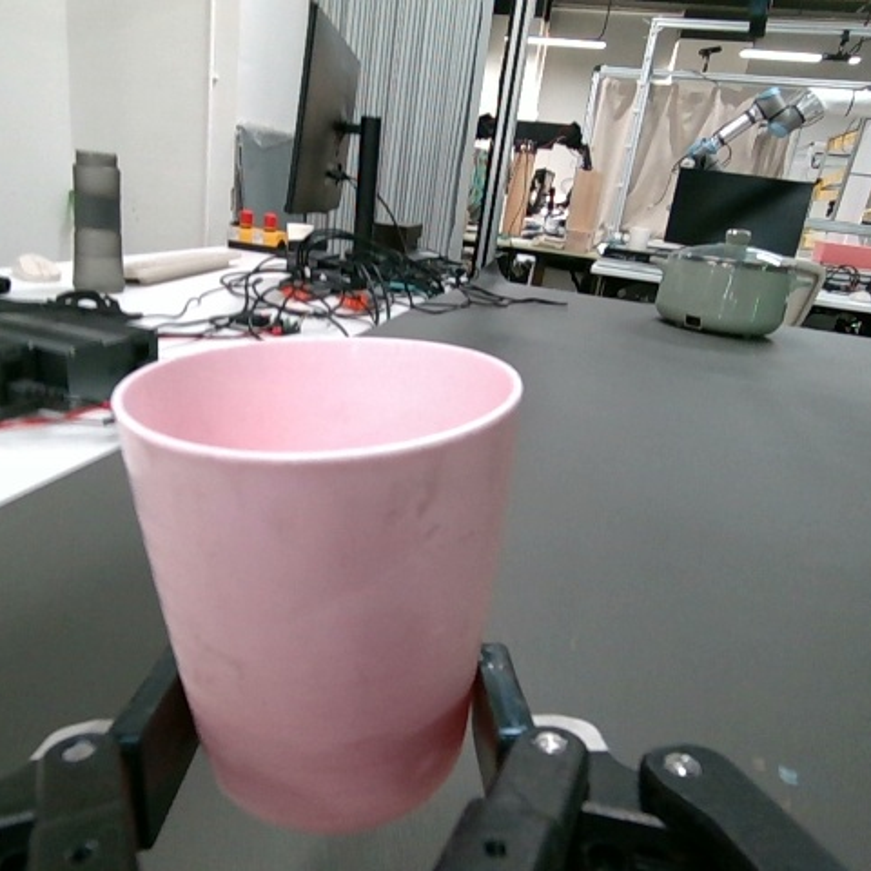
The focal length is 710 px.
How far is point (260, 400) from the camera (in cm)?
15.1
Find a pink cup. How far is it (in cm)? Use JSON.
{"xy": [322, 481], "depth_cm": 9.1}
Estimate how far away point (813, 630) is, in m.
0.40
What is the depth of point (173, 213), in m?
2.63
